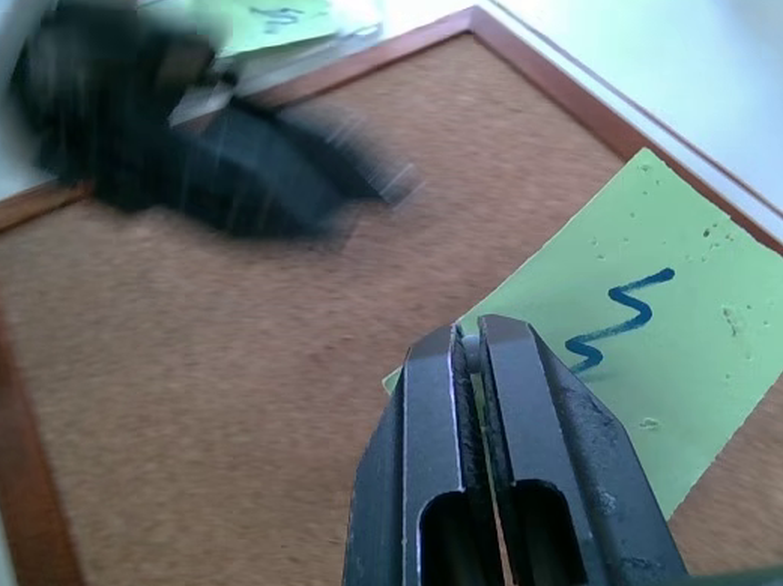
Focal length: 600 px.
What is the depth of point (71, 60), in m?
0.149
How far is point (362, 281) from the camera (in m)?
0.242
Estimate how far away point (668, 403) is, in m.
0.113
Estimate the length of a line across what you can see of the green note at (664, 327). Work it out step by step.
Actual size ≈ 5.5 cm
Edge pixels: (558, 231), (753, 407)
Size in pixels = √((753 - 558)² + (407 - 231)²) = 263 px
